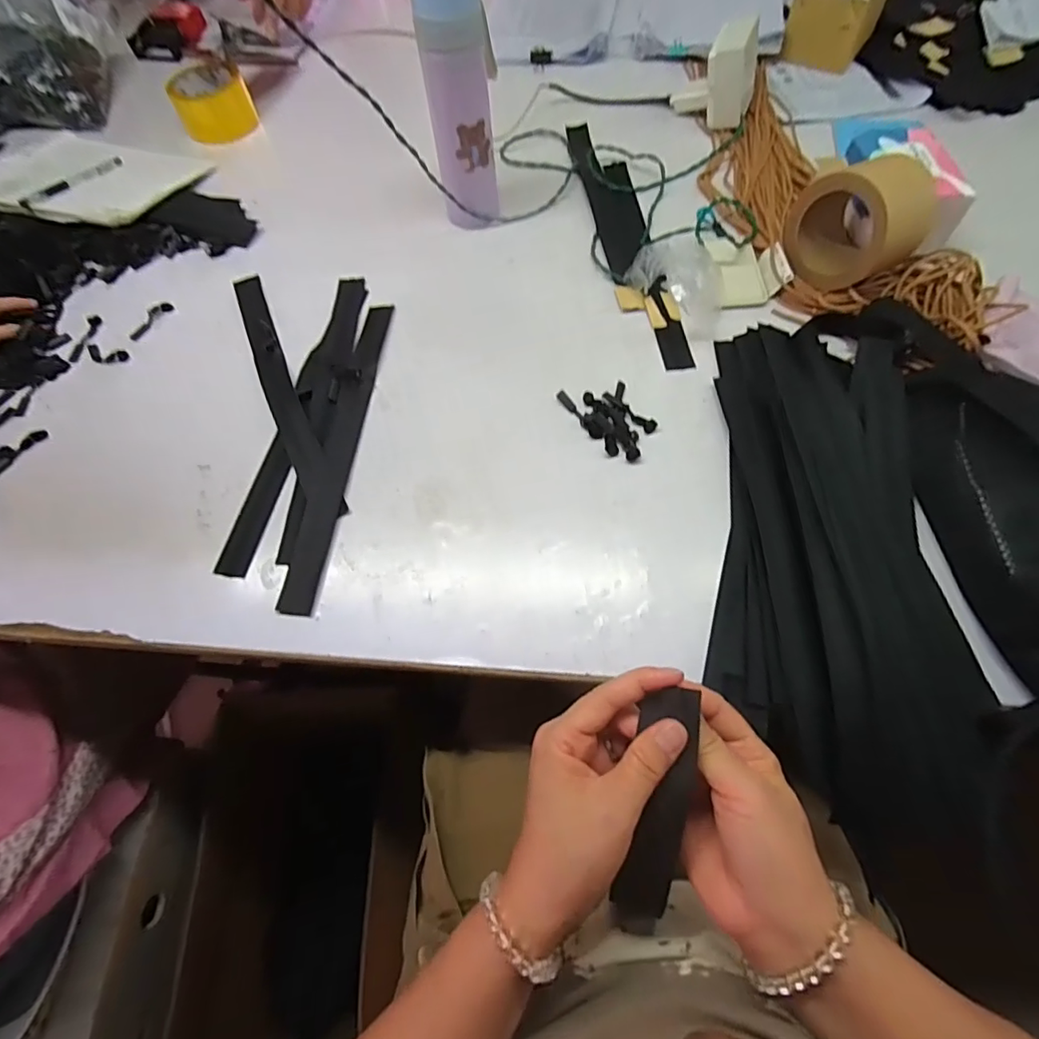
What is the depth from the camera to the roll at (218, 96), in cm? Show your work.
Edge pixels: (192, 64), (232, 143)
Actual size across the line of sight ~ 12.6 cm
Size in pixels = sqrt((232 - 192)**2 + (143 - 64)**2) = 89 px
Focal length ~ 520 px
Distance from the camera = focal length * actual size / size in pixels = 520 * 12.6 / 89 = 73.6 cm
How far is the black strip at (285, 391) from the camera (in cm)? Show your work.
Edge pixels: (240, 279), (317, 487)
Actual size across the line of sight ~ 23.0 cm
Size in pixels = sqrt((317 - 240)**2 + (487 - 279)**2) = 222 px
Distance from the camera = focal length * actual size / size in pixels = 520 * 23.0 / 222 = 53.9 cm
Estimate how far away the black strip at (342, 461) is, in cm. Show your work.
Edge pixels: (379, 307), (295, 615)
Actual size across the line of sight ~ 31.2 cm
Size in pixels = sqrt((379 - 295)**2 + (615 - 307)**2) = 319 px
Distance from the camera = focal length * actual size / size in pixels = 520 * 31.2 / 319 = 50.9 cm
